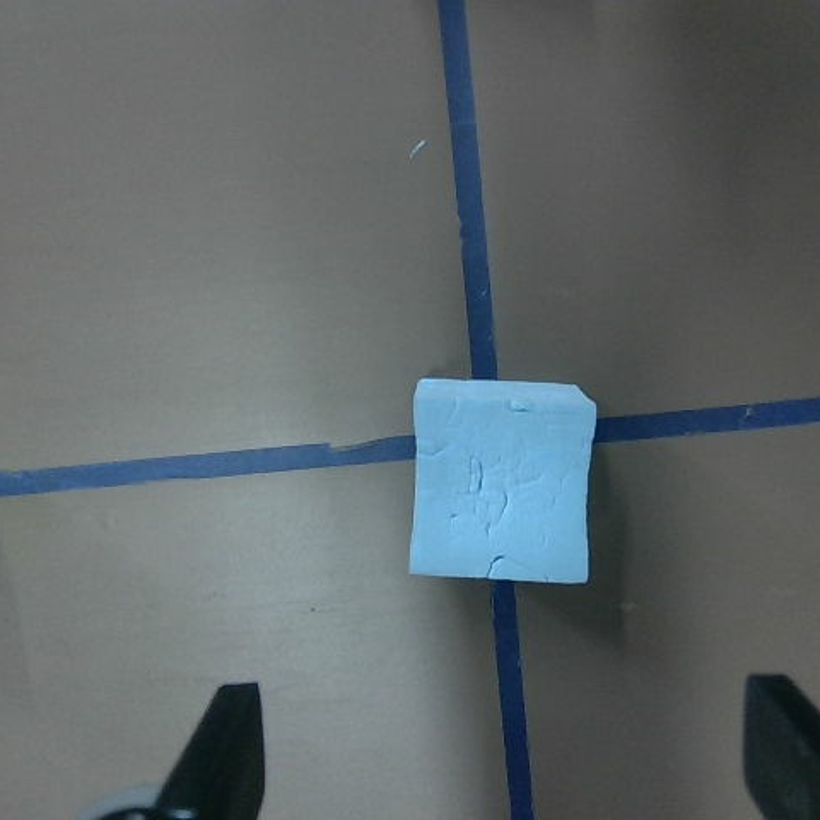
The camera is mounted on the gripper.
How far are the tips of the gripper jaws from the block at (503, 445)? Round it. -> Roughly 0.11 meters.
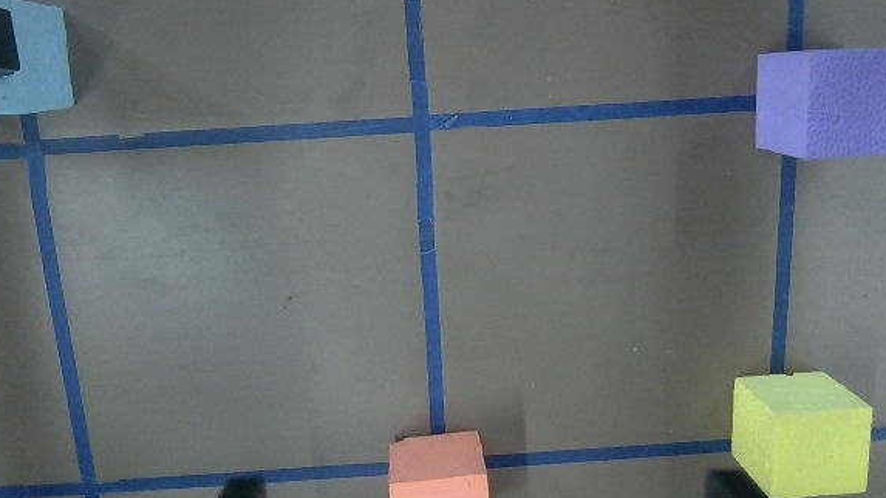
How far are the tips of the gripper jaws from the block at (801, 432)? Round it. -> Roughly 0.36 meters.
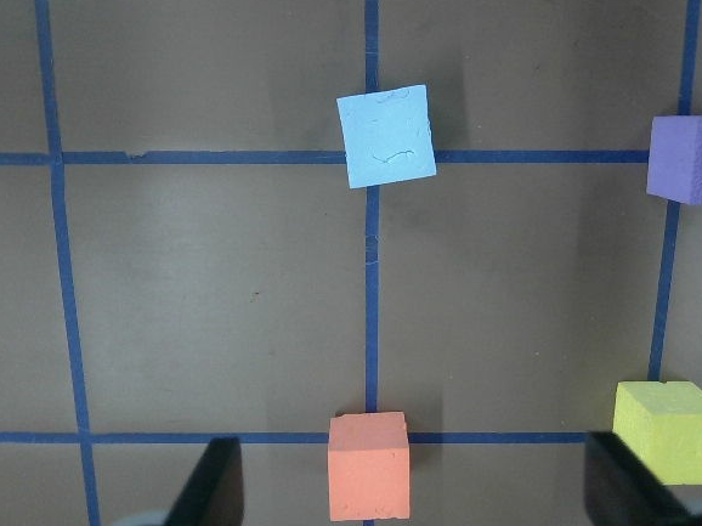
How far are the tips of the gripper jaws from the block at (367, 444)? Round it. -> Roughly 0.28 meters.
